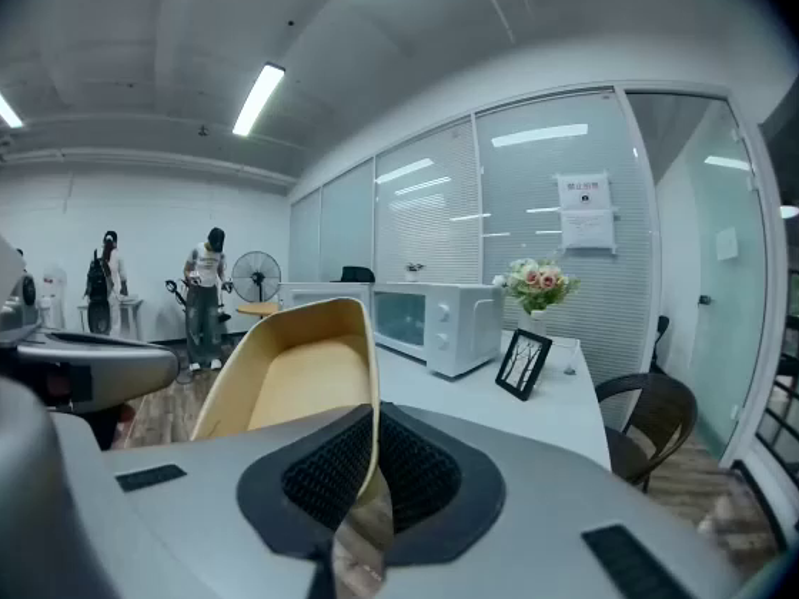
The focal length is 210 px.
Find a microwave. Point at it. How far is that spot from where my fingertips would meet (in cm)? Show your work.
Where the fingertips would meet: pixel (363, 399), depth ≈ 10.7 cm
Microwave: pixel (450, 325), depth ≈ 53.9 cm
Forward = object depth - fingertip depth = 53.9 - 10.7 = 43.2 cm
Right of the fingertips ≈ 19.6 cm
Down from the fingertips ≈ 1.8 cm
Straight-line distance = √(forward² + right² + down²) = √(43.2² + 19.6² + 1.8²) = 47.5 cm
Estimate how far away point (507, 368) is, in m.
0.504
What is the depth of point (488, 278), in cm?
140.7
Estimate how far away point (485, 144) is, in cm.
131.9
